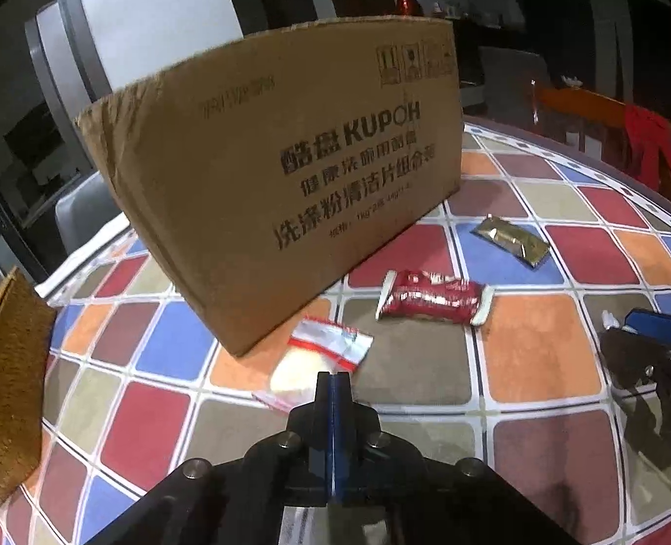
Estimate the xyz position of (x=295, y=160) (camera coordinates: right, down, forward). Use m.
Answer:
(-0.018, -0.052, 0.130)

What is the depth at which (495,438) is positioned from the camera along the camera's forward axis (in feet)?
0.335

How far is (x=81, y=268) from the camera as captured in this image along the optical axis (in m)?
0.354

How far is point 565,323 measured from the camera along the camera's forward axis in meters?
0.132

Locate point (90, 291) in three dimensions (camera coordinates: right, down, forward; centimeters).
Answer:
(-30.2, 1.4, 28.2)

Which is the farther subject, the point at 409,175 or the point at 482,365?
the point at 409,175

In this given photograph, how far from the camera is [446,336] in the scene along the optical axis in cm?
14.7

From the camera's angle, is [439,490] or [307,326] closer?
[439,490]

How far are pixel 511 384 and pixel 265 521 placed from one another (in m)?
0.123

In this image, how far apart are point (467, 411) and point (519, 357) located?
41 mm

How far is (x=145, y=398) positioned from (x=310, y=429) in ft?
0.463

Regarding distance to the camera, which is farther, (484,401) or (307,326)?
(307,326)

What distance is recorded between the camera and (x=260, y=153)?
0.118 m

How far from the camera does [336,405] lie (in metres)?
0.093

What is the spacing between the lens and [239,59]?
9.1 cm

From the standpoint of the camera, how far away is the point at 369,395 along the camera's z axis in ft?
0.435

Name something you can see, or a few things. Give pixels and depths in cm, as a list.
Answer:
- cardboard box (287,187): 13.5 cm

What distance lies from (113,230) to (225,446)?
1.523 feet
